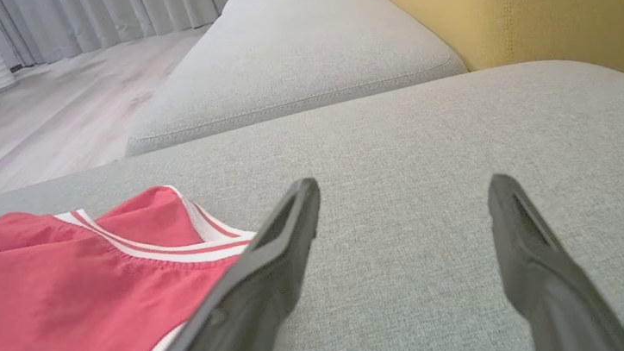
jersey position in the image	(45, 320)
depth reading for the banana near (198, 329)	no banana in this image
